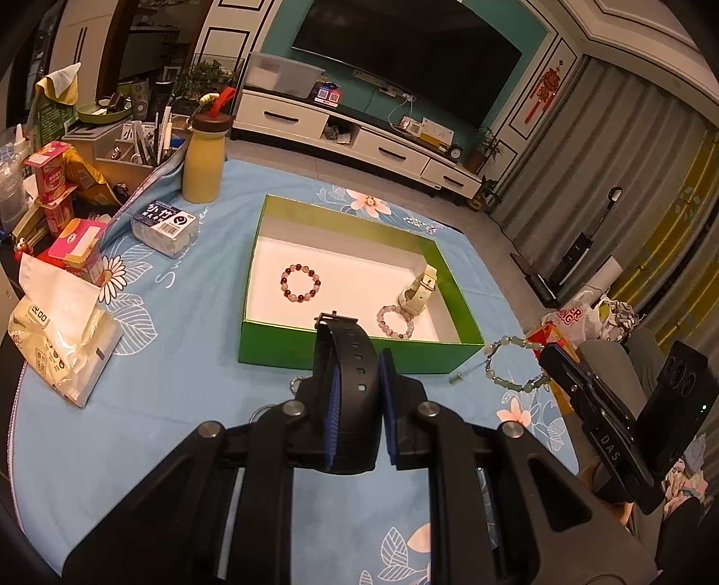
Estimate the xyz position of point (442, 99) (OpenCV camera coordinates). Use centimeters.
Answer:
(66.6, -148.0, 177.2)

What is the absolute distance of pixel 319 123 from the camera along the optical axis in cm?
158.1

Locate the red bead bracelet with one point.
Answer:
(300, 283)

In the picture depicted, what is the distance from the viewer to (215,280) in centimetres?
29.9

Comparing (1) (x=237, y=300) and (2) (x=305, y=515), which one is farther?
(1) (x=237, y=300)

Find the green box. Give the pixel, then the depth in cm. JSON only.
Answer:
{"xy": [287, 349], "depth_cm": 23.8}

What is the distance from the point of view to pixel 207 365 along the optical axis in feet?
0.75

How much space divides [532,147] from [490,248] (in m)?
1.30

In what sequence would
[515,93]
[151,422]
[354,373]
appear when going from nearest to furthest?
1. [354,373]
2. [151,422]
3. [515,93]

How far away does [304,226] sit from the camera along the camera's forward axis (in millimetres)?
381

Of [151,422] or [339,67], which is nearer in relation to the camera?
[151,422]

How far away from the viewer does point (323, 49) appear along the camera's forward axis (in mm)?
1375

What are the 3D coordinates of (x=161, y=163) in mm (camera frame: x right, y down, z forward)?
(-306, -188, 315)

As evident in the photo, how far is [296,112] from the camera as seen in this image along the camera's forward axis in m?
1.49

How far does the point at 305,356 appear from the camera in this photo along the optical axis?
25.2 centimetres

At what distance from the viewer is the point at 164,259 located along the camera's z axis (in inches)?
11.04

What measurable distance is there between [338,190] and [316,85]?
1.47 m

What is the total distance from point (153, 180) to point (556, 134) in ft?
9.99

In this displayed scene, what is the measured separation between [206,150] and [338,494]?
456mm
